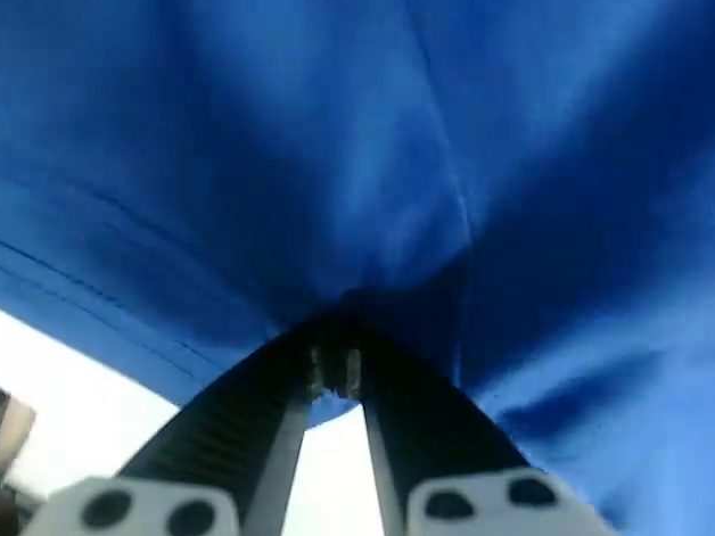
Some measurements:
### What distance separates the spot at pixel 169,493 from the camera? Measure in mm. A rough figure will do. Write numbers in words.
seventy-four millimetres

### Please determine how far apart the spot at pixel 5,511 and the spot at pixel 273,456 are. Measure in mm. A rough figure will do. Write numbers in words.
one hundred sixty-seven millimetres

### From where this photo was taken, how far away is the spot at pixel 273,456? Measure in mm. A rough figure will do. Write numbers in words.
ninety-two millimetres

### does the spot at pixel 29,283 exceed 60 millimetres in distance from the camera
yes

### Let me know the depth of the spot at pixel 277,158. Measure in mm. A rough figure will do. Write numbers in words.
one hundred five millimetres

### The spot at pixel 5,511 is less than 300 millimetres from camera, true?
yes

